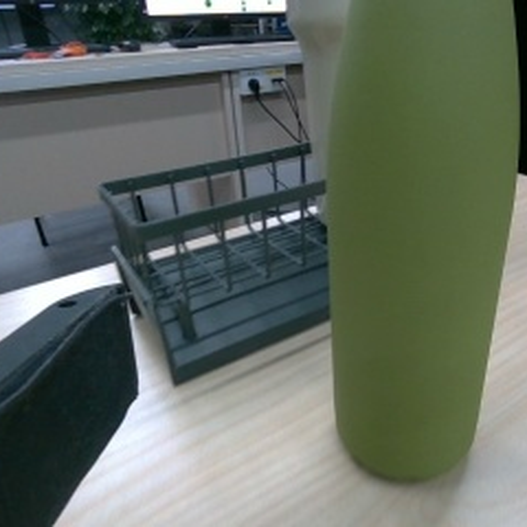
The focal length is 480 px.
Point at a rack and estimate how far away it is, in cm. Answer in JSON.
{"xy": [253, 290], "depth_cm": 33.6}
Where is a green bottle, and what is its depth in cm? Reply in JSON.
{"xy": [422, 154], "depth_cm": 14.6}
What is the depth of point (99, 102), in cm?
136.2
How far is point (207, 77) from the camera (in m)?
1.507
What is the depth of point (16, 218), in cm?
137.9
